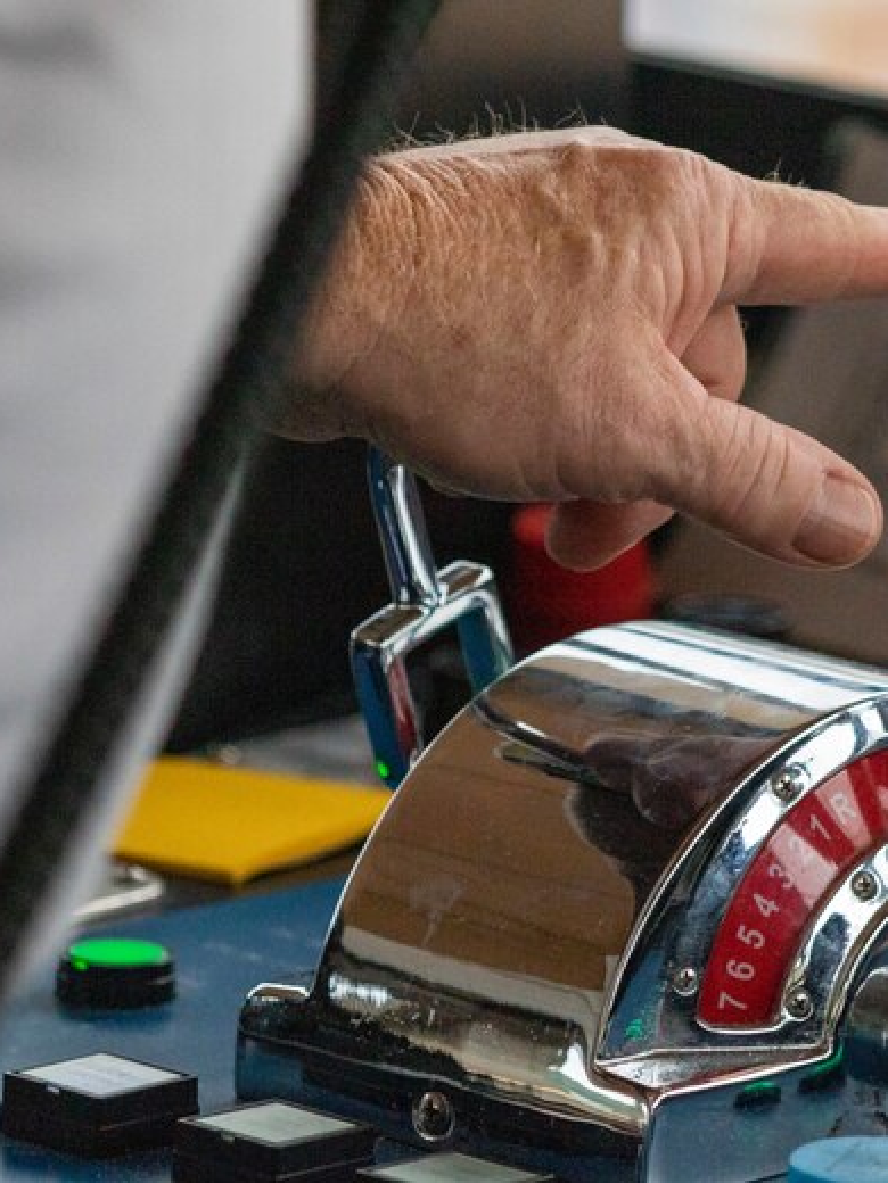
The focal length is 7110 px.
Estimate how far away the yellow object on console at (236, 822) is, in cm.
179.3
